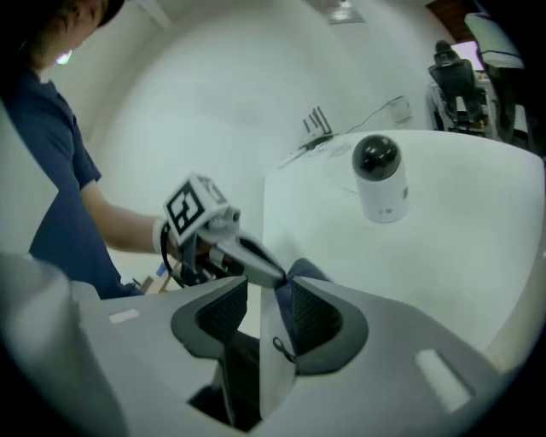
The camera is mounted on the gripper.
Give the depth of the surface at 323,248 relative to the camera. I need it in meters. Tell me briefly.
Roughly 0.195 m from the viewpoint.

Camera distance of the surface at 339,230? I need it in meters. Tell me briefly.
I'd say 0.202 m.

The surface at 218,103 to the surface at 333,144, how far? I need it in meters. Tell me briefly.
About 0.936 m apart.

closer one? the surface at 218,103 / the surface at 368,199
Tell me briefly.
The surface at 368,199 is closer.

